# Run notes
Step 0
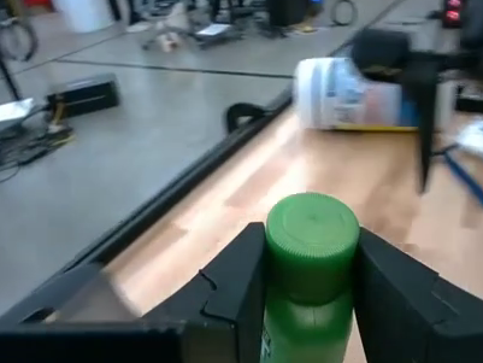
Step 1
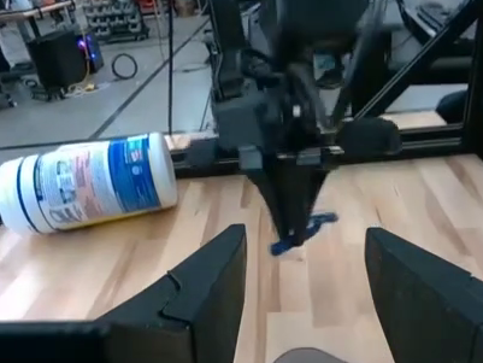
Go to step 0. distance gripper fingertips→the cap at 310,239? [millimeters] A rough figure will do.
19 millimetres
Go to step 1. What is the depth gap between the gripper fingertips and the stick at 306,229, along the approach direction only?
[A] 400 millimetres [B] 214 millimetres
B
